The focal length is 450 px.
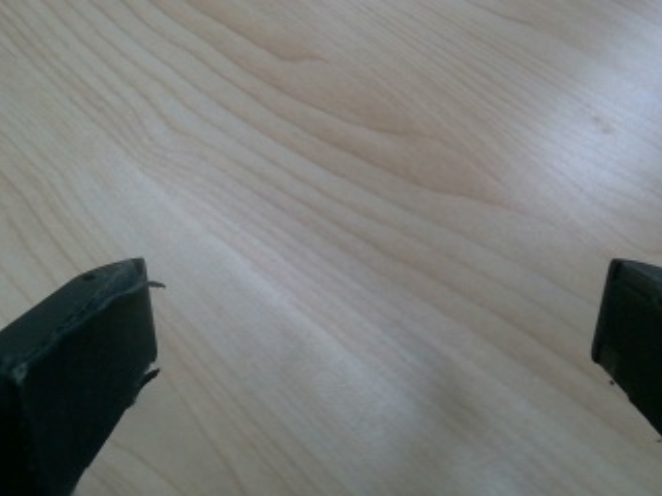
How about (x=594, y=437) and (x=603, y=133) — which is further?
(x=603, y=133)

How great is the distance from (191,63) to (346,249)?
96 millimetres

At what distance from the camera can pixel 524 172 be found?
169mm

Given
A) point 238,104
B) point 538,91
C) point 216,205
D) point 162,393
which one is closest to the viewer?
point 162,393

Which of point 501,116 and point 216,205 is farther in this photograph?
point 501,116

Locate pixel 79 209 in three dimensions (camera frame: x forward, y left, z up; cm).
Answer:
(13.8, 7.7, 1.2)

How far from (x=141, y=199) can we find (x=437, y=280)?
0.097m

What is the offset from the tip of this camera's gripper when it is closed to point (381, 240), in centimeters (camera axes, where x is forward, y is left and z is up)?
(3.5, -0.6, 0.9)

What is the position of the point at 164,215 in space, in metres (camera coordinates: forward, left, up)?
(0.141, 0.052, 0.010)

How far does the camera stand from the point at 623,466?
0.125 m

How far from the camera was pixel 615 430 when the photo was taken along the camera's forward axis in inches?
5.08

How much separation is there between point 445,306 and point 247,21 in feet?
0.461

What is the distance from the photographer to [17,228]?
5.21 inches

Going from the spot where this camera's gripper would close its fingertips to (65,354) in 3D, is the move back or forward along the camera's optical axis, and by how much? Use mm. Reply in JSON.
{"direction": "back", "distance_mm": 49}

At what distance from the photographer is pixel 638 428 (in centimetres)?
13.0

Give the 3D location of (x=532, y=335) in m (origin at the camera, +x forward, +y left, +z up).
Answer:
(0.139, -0.063, -0.027)

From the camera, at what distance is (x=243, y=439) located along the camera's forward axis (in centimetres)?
11.5

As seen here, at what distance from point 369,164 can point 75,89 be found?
10.7 cm

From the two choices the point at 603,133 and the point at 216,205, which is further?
the point at 603,133

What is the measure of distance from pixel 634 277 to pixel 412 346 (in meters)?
0.065

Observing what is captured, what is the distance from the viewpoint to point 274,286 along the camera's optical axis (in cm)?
13.5

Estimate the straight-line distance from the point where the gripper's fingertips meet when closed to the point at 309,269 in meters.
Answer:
0.031

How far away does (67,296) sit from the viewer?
0.073m

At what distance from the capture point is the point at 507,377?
13.2cm

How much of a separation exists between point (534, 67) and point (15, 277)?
0.213 m

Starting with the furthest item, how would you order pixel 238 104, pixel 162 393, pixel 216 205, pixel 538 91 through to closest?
pixel 538 91 → pixel 238 104 → pixel 216 205 → pixel 162 393

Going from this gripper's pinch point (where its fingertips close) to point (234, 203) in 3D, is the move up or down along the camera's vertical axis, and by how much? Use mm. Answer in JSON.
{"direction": "up", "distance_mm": 21}
